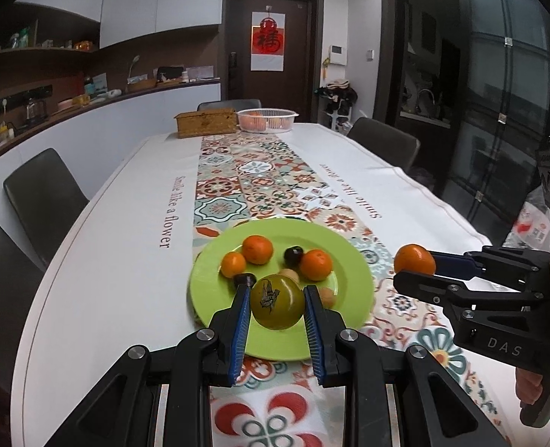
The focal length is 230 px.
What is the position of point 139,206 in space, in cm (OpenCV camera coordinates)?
(-28.2, -3.7, 42.5)

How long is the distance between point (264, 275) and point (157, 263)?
0.507 ft

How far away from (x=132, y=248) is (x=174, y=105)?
5.437 ft

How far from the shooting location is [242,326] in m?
0.090

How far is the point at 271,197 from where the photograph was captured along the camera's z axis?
0.457 m

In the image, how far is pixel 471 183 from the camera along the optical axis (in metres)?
1.025

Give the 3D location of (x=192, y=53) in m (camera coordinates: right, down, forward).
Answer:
(-0.713, -1.479, 1.532)

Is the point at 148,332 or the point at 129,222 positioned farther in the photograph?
the point at 129,222

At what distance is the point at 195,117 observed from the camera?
0.842 m

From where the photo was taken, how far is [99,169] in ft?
3.841

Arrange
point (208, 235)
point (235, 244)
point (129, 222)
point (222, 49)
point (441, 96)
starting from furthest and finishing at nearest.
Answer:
point (441, 96) → point (222, 49) → point (129, 222) → point (208, 235) → point (235, 244)

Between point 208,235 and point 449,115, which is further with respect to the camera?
point 449,115

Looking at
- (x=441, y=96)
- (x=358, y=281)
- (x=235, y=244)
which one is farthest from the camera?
(x=441, y=96)

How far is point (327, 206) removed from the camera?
43.4 cm

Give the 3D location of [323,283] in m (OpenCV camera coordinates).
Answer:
(0.059, 0.073, 0.272)

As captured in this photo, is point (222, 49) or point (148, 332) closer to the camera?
point (148, 332)

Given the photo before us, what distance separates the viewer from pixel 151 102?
146.1 cm

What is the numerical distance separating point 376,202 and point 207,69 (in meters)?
1.918

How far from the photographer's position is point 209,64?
5.353 ft

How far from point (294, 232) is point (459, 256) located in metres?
0.234

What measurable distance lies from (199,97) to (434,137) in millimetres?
2339

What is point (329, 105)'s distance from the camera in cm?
196.6

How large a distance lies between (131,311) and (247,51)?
2.371 m
